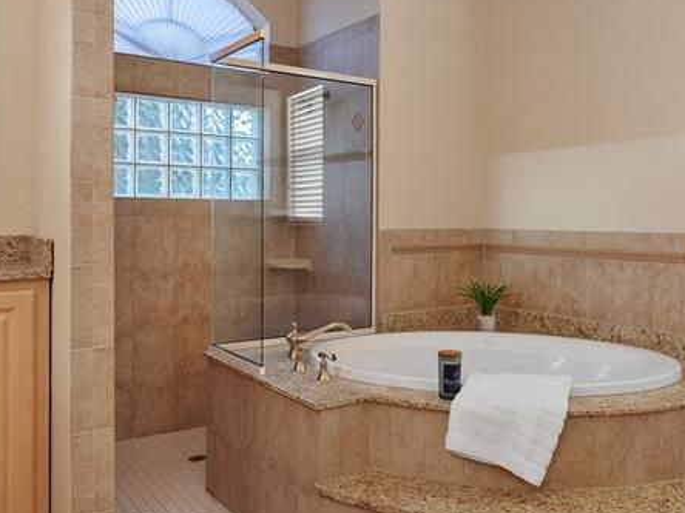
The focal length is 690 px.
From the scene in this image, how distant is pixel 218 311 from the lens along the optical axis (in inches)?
123

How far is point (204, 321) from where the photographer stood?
3839 millimetres

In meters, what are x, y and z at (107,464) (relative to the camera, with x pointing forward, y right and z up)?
(2.07, -0.69, -0.60)

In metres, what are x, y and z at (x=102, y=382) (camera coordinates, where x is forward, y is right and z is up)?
(2.04, -0.70, -0.36)

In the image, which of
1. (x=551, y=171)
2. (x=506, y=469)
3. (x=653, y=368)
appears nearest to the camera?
(x=506, y=469)

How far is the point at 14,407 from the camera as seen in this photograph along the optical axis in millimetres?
2114

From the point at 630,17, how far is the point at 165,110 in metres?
2.35

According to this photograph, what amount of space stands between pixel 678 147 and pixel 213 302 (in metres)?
2.15

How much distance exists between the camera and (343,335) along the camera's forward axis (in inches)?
130

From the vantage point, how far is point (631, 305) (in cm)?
311

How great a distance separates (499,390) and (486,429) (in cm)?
13

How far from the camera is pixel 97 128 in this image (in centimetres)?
197

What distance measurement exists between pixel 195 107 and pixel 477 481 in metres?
2.42

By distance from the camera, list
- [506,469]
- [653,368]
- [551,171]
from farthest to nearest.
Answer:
[551,171]
[653,368]
[506,469]

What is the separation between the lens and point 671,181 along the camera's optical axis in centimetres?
292

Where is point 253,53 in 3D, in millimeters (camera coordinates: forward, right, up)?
(2937, -383, 888)

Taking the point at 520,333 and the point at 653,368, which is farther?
the point at 520,333

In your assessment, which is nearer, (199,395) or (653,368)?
(653,368)

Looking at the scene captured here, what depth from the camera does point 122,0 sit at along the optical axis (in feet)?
11.9

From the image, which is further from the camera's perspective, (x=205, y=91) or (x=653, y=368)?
(x=205, y=91)

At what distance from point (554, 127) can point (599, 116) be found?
26 cm

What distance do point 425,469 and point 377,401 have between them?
27 cm

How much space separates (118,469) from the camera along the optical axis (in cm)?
332
